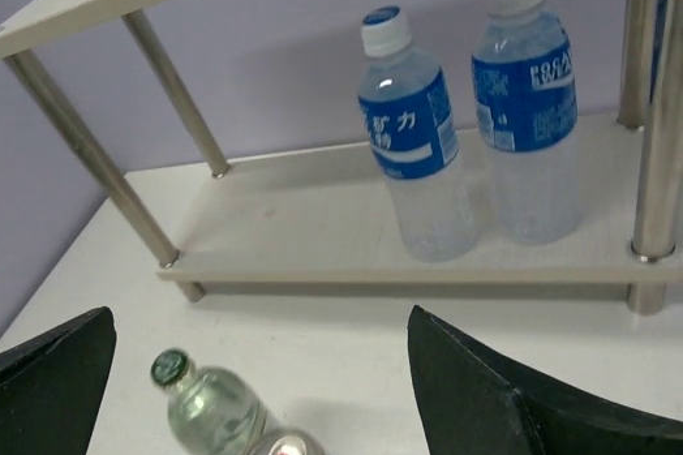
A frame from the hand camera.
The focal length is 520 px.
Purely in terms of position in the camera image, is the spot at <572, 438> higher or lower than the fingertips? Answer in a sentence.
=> In the camera image, the spot at <572, 438> appears lower than the fingertips.
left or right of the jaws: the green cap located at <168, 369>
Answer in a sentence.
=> Horizontally, the green cap located at <168, 369> is offset from the gripper to the left.
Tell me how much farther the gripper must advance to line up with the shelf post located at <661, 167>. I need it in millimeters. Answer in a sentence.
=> Counting only the direction the gripper points, the shelf post located at <661, 167> is ahead of the jaw tips by 167 millimeters.
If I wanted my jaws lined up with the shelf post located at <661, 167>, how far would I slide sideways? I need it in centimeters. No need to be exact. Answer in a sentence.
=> To be in line with the shelf post located at <661, 167>, the fingertips should slide 24 centimeters to the right.
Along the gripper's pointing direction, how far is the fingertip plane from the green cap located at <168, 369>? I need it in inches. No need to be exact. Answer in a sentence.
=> Looking down the gripper's axis, the fingertips are behind the green cap located at <168, 369> by 3 inches.
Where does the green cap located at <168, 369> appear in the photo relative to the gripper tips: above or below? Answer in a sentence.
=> In the photo, the green cap located at <168, 369> is below the gripper tips.
